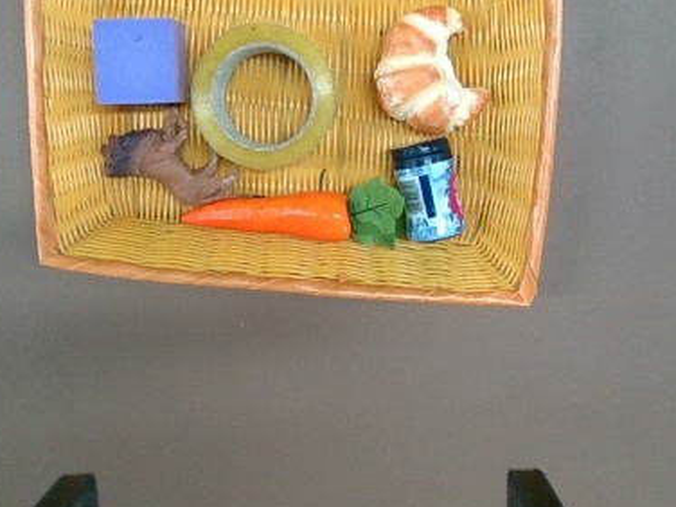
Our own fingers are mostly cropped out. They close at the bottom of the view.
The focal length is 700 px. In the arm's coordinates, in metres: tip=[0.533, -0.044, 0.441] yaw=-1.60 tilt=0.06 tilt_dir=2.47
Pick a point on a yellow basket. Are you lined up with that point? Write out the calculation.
Yellow basket: pixel (547, 117)
Spot straight below the gripper: (350, 221)
Gap right in the picture ≈ 0.149 m
Gap up in the picture ≈ 0.080 m
Picture right, in the arm's axes = (cos(yaw), sin(yaw)) = (cos(-1.60), sin(-1.60)) = (-0.029, -1.000)
Picture up, in the arm's axes = (-sin(yaw), cos(yaw)) = (1.000, -0.029)
Move = gap right × picture right + gap up × picture up = 0.149 × (-0.029, -1.000) + 0.080 × (1.000, -0.029) = (0.076, -0.151) m
New position = tip + move = (0.533, -0.044) + (0.076, -0.151) = (0.609, -0.195) m
Length of the move = √(0.076² + (-0.151)²) = 0.169 m
Lined up (within 0.02 m)? 0.169 ≥ 0.02, so no
